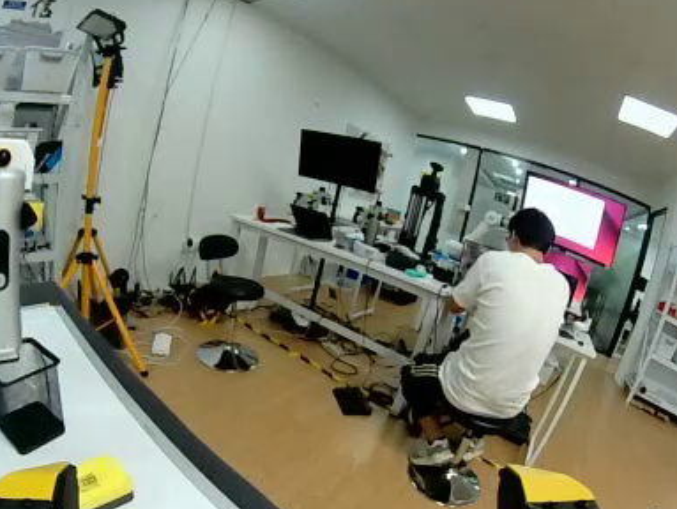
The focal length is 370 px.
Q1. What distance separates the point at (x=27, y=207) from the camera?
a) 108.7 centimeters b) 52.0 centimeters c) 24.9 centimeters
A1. c) 24.9 centimeters

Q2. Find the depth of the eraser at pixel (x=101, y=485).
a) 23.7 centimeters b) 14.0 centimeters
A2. a) 23.7 centimeters

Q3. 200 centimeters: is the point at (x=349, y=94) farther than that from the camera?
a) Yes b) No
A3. a) Yes

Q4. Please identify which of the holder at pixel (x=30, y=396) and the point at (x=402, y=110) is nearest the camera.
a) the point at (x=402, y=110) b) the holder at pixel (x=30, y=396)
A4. b) the holder at pixel (x=30, y=396)

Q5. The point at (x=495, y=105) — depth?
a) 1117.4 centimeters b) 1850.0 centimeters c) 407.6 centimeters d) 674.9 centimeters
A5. c) 407.6 centimeters

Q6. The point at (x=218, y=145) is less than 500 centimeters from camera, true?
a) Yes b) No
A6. a) Yes

